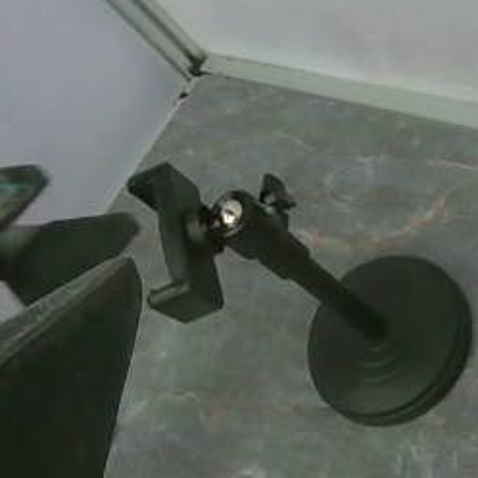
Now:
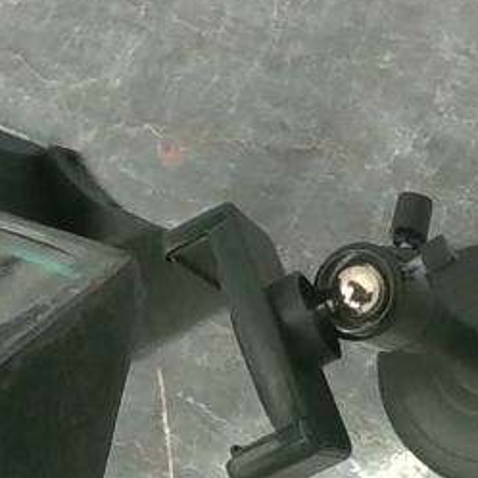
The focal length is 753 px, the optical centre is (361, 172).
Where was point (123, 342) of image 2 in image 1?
on the gripper
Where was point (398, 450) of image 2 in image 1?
out of view
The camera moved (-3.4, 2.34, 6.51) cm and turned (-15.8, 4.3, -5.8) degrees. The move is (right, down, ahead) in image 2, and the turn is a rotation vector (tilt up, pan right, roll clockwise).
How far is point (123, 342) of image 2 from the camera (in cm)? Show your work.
Match in image 1: it moves with the camera, so can't triangulate
Estimated depth ≈ 13.9 cm
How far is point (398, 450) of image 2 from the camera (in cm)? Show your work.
Match in image 1: out of view, so can't triangulate
Estimated depth ≈ 35.7 cm
